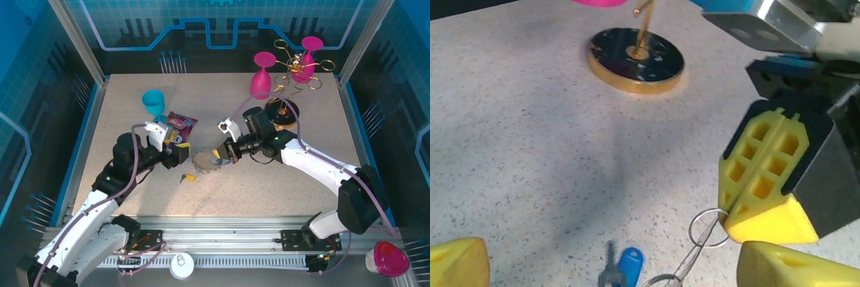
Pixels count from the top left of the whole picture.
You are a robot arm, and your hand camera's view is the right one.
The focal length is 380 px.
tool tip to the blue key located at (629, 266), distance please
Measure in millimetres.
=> 272
